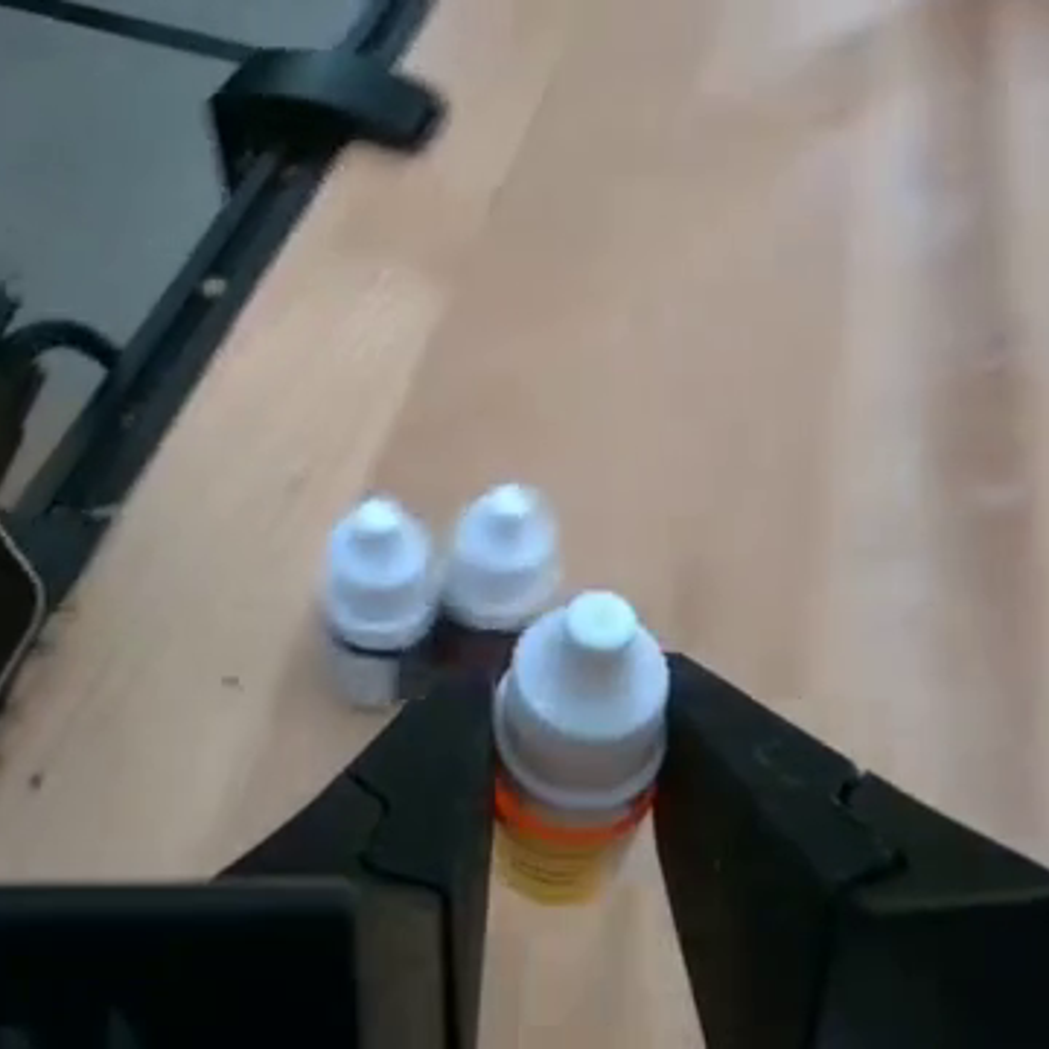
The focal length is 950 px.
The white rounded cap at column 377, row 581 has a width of 1.5 centimetres.
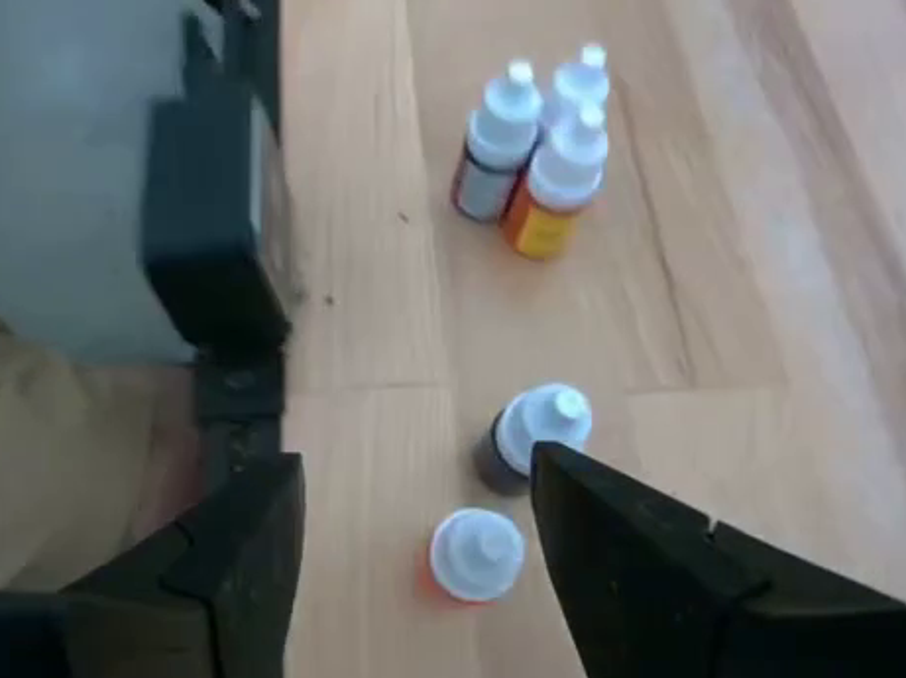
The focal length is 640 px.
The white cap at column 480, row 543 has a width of 1.7 centimetres.
